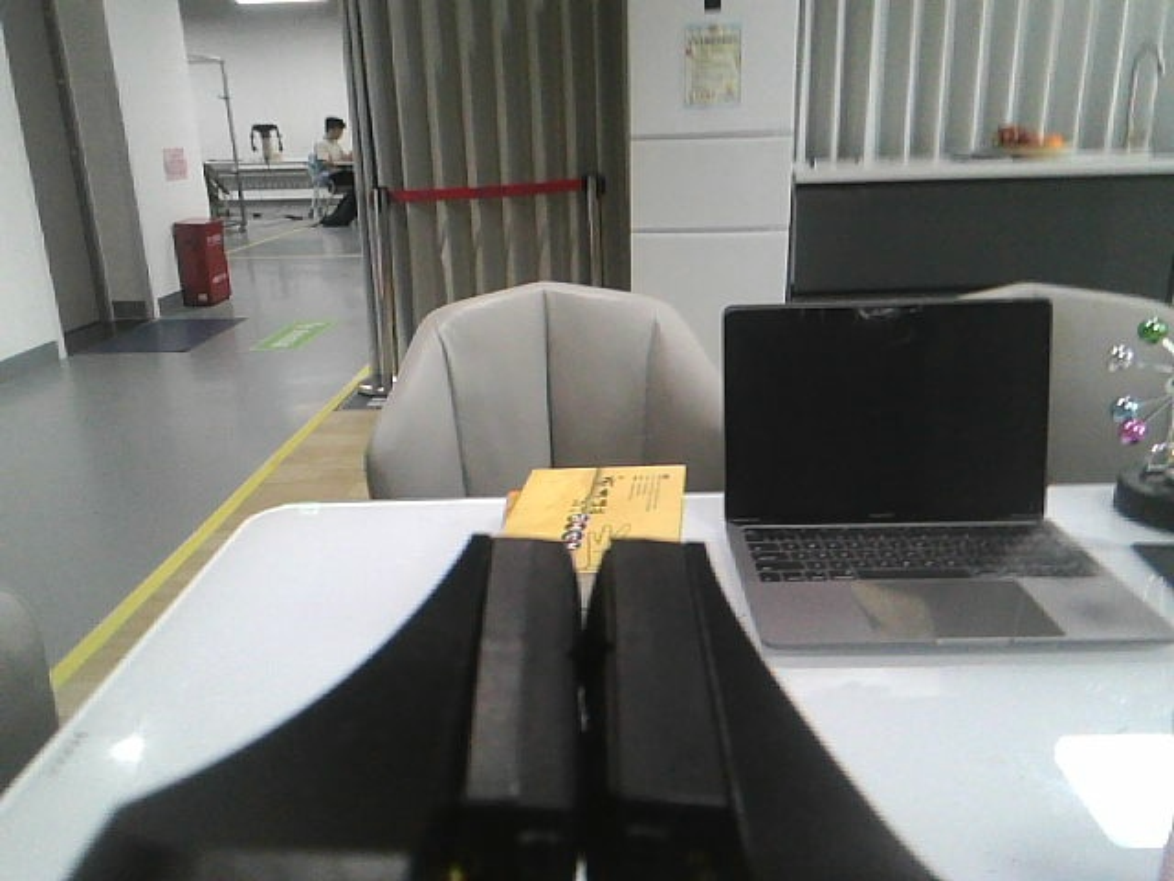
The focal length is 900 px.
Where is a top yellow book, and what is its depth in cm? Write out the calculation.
Location: (580, 509)
Opposite edges: (505, 522), (681, 516)
Size in the image = √((681 − 505)² + (522 − 516)²) = 176 px
Actual size ≈ 14.7 cm
Distance from the camera = focal length × actual size ÷ size in the image = 900 × 14.7 ÷ 176 = 75.2 cm
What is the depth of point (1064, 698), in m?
0.60
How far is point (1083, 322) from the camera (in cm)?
113.2
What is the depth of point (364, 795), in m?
0.07
